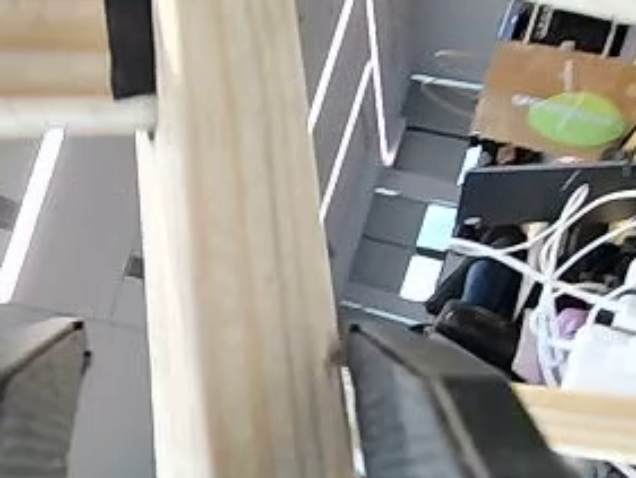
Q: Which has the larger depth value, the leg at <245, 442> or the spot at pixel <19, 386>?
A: the leg at <245, 442>
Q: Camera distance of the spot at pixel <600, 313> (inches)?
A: 24.7 in
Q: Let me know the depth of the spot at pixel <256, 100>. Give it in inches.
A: 4.1 in
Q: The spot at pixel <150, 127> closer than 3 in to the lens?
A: nope
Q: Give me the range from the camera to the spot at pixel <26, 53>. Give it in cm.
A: 10.4 cm
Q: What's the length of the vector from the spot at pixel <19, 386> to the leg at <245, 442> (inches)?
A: 1.3 in
